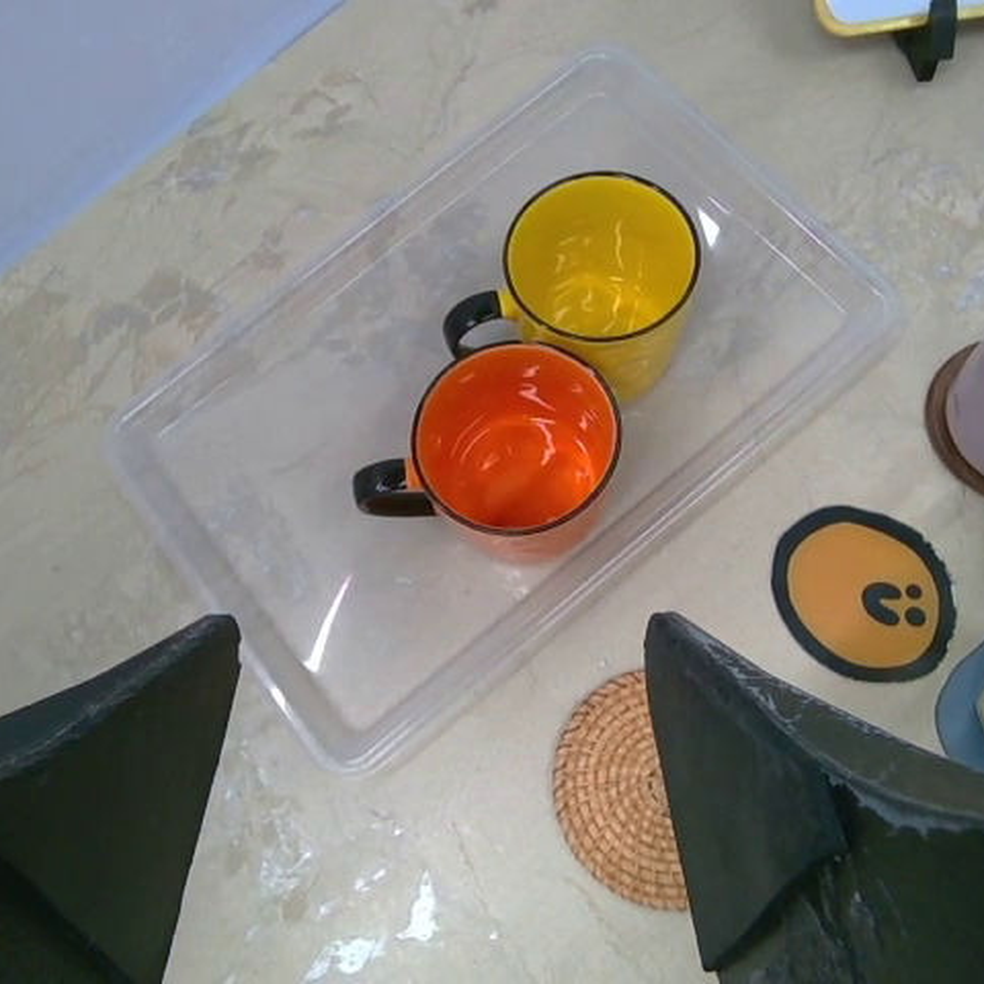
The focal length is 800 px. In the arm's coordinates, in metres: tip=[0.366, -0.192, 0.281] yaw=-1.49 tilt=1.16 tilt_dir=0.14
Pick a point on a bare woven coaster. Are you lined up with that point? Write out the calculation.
Bare woven coaster: pixel (611, 808)
Where the gripper would land if lowered vertically: (532, 714)
Gap right in the image ≈ 0.037 m
Gap up in the image ≈ -0.044 m
Image right, in the arm's axes = (cos(yaw), sin(yaw)) = (cos(-1.49), sin(-1.49)) = (0.081, -0.997)
Image up, in the arm's axes = (-sin(yaw), cos(yaw)) = (0.997, 0.081)
Move = gap right · image right + gap up · image up = 0.037 · (0.081, -0.997) + (-0.044) · (0.997, 0.081) = (-0.041, -0.040) m
New position = tip + move = (0.366, -0.192) + (-0.041, -0.040) = (0.325, -0.232) m
Distance to move = √((-0.041)² + (-0.040)²) = 0.057 m
Lined up (within 0.02 m)? 0.057 ≥ 0.02, so no
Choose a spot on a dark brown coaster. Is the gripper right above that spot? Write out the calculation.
Dark brown coaster: pixel (935, 400)
Where the gripper would land if lowered vertically: (532, 714)
Gap right in the image ≈ 0.212 m
Gap up in the image ≈ 0.151 m
Image right, in the arm's axes = (cos(yaw), sin(yaw)) = (cos(-1.49), sin(-1.49)) = (0.081, -0.997)
Image up, in the arm's axes = (-sin(yaw), cos(yaw)) = (0.997, 0.081)
Move = gap right · image right + gap up · image up = 0.212 · (0.081, -0.997) + 0.151 · (0.997, 0.081) = (0.168, -0.199) m
New position = tip + move = (0.366, -0.192) + (0.168, -0.199) = (0.534, -0.391) m
Distance to move = √(0.168² + (-0.199)²) = 0.260 m
Lined up (within 0.02 m)? 0.260 ≥ 0.02, so no
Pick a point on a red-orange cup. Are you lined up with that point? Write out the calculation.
Red-orange cup: pixel (517, 429)
Where the gripper would land if lowered vertically: (532, 714)
Gap right in the image ≈ -0.002 m
Gap up in the image ≈ 0.139 m
Image right, in the arm's axes = (cos(yaw), sin(yaw)) = (cos(-1.49), sin(-1.49)) = (0.081, -0.997)
Image up, in the arm's axes = (-sin(yaw), cos(yaw)) = (0.997, 0.081)
Move = gap right · image right + gap up · image up = -0.002 · (0.081, -0.997) + 0.139 · (0.997, 0.081) = (0.138, 0.013) m
New position = tip + move = (0.366, -0.192) + (0.138, 0.013) = (0.504, -0.179) m
Distance to move = √(0.138² + 0.013²) = 0.139 m
Lined up (within 0.02 m)? 0.139 ≥ 0.02, so no
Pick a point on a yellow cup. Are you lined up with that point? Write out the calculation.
Yellow cup: pixel (603, 247)
Where the gripper would land if lowered vertically: (532, 714)
Gap right in the image ≈ 0.046 m
Gap up in the image ≈ 0.229 m
Image right, in the arm's axes = (cos(yaw), sin(yaw)) = (cos(-1.49), sin(-1.49)) = (0.081, -0.997)
Image up, in the arm's axes = (-sin(yaw), cos(yaw)) = (0.997, 0.081)
Move = gap right · image right + gap up · image up = 0.046 · (0.081, -0.997) + 0.229 · (0.997, 0.081) = (0.232, -0.027) m
New position = tip + move = (0.366, -0.192) + (0.232, -0.027) = (0.598, -0.219) m
Distance to move = √(0.232² + (-0.027)²) = 0.234 m
Lined up (within 0.02 m)? 0.234 ≥ 0.02, so no
